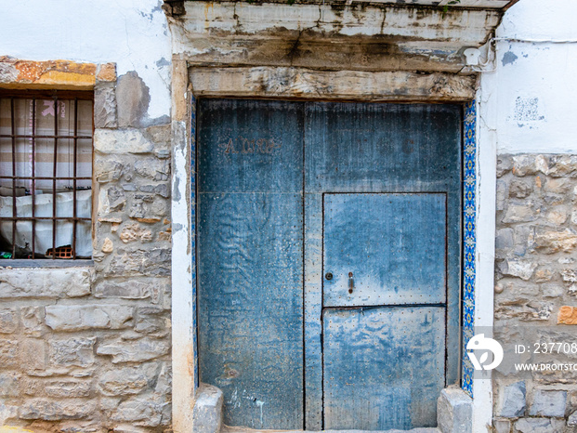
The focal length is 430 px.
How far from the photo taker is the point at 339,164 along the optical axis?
105 inches

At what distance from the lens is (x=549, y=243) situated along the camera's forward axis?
8.25ft

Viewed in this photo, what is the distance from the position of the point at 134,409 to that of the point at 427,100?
2.51 metres

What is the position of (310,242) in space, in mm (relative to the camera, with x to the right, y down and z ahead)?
(140, 160, 2665)

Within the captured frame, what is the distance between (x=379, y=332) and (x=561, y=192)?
54.7 inches

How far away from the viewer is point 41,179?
102 inches

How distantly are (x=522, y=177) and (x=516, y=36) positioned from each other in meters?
0.84

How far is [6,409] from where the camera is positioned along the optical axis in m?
2.46

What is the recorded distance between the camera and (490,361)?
252cm

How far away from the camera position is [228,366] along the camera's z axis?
2.68 metres

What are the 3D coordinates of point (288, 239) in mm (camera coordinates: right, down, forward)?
(1, 142, 2661)

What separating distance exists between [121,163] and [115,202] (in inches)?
8.8

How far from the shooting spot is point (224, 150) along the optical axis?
8.65ft

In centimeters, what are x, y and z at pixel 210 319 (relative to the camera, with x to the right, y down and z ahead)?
(-48, 64, 266)

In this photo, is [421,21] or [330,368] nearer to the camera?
[421,21]

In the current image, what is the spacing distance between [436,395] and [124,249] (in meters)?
2.14

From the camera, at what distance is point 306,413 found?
2709 millimetres

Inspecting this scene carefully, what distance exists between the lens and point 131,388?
2471 millimetres

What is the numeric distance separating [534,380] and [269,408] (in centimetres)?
163
